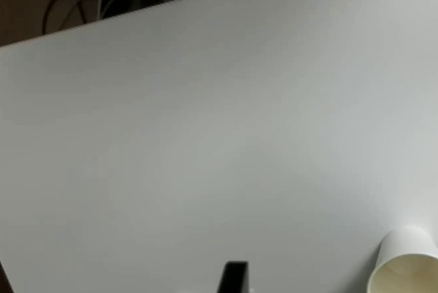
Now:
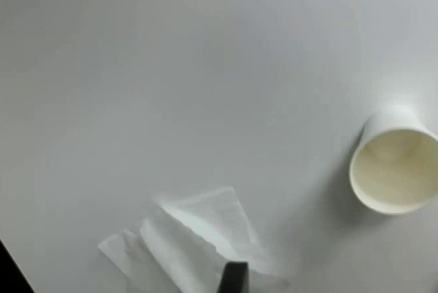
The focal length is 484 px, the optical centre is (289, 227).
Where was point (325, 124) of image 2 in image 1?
[345, 238]
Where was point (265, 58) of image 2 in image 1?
[293, 177]
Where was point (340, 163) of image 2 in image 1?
[357, 274]
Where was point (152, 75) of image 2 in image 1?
[190, 184]
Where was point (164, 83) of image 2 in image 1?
[200, 192]
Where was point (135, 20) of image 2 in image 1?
[180, 137]
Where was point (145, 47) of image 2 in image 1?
[186, 160]
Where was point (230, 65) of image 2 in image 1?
[261, 180]
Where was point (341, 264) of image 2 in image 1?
out of view
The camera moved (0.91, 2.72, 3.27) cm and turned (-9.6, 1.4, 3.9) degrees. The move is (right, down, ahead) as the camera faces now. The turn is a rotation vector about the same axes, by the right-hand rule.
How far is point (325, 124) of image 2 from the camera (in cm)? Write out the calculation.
In image 1: (345, 238)
Lens distortion: small
With the camera's turn undone = (345, 238) rotated by (9.6, -1.4, -3.9) degrees = (331, 153)
Parallax in y = 153 - 124 = 29 px
Pixels from centre = 153 - 227 = -74 px
Depth = (focal length * move down - pixels from centre * move ahead) / parallax = (484 * 2.72 - (-74) * 3.27) / 29 = (1316.48 - (-241.98)) / 29 = 1558.46 / 29 = 53.7 cm
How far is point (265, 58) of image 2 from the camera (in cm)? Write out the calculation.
In image 1: (293, 177)
Lens distortion: small
With the camera's turn undone = (293, 177) rotated by (9.6, -1.4, -3.9) degrees = (275, 93)
Parallax in y = 93 - 58 = 35 px
Pixels from centre = 93 - 227 = -134 px
Depth = (focal length * move down - pixels from centre * move ahead) / parallax = (484 * 2.72 - (-134) * 3.27) / 35 = (1316.48 - (-438.18)) / 35 = 1754.66 / 35 = 50.1 cm
